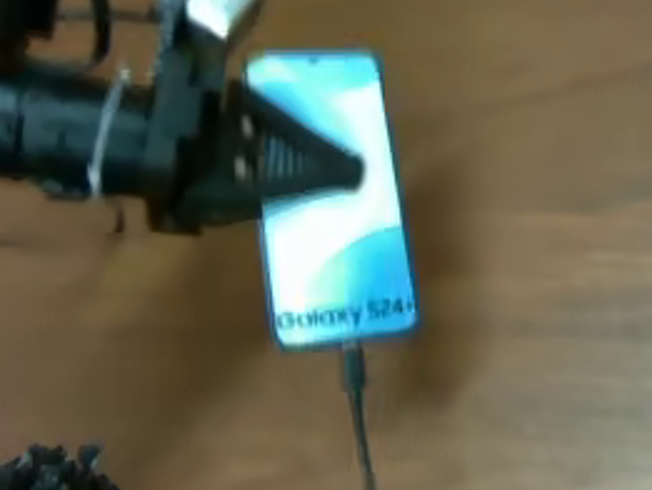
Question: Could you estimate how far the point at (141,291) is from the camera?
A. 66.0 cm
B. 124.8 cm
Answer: A

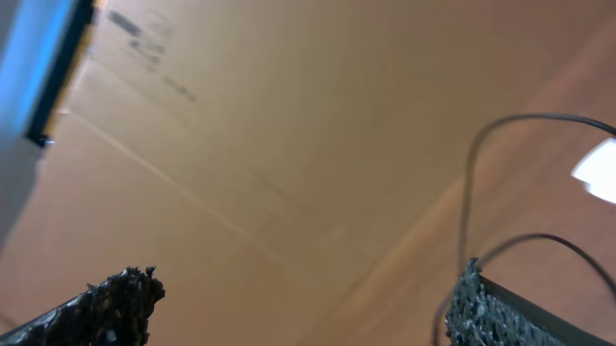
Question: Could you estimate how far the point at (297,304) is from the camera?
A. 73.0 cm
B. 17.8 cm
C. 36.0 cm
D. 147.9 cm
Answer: A

